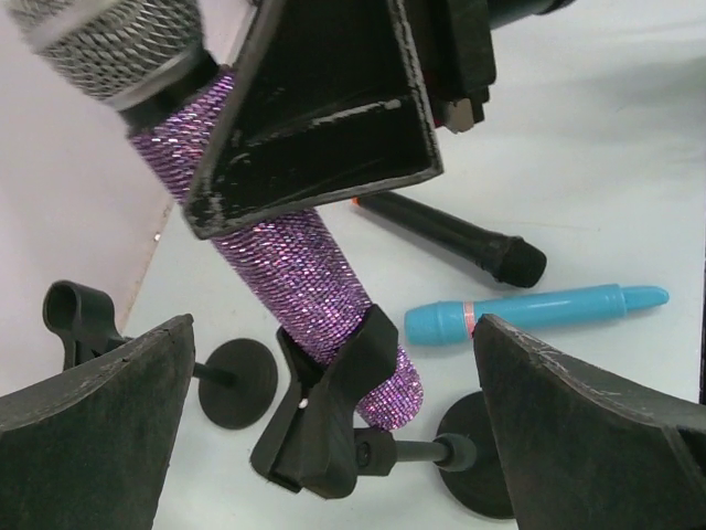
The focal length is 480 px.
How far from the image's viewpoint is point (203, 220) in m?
0.15

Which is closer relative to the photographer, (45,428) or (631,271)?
(45,428)

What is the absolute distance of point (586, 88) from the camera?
549mm

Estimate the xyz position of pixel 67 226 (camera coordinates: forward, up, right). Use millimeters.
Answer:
(645, 53, -398)

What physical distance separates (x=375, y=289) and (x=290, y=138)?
42.9 cm

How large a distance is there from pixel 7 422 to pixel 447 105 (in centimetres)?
13.1

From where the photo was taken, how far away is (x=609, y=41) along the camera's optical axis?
56.1 centimetres

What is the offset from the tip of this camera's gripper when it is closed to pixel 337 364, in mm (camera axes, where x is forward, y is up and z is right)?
(47, -22, -1)

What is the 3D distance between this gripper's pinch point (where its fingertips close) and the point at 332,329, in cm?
4.6

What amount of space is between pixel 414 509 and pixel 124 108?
1.448ft

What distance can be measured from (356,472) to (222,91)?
15.7cm

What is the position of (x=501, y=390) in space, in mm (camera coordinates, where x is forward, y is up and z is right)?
(125, -33, 39)

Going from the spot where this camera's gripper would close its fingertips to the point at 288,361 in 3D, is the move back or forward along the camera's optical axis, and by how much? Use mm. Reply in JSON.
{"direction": "forward", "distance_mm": 57}

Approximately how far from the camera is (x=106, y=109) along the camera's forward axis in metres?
0.68

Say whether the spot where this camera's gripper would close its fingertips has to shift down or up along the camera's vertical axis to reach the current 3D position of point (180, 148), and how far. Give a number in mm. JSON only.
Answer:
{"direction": "up", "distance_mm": 54}

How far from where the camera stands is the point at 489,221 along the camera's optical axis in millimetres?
535

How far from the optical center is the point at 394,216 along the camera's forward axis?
1.848 ft

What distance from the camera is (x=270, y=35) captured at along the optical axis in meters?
0.12

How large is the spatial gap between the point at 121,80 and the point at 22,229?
1.938 feet

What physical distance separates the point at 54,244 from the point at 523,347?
687mm

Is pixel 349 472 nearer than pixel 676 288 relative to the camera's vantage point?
Yes

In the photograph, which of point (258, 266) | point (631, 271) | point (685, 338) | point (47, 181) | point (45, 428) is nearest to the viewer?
point (45, 428)

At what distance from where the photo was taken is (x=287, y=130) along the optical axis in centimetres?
13.6

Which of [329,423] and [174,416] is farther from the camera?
[329,423]

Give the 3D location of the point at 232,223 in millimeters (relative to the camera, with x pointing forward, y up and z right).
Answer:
(150, 13, -39)

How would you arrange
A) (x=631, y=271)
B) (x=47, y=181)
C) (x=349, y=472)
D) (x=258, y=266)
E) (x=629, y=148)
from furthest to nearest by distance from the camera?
(x=47, y=181) > (x=629, y=148) > (x=631, y=271) > (x=349, y=472) > (x=258, y=266)

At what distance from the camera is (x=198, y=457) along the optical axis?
0.57m
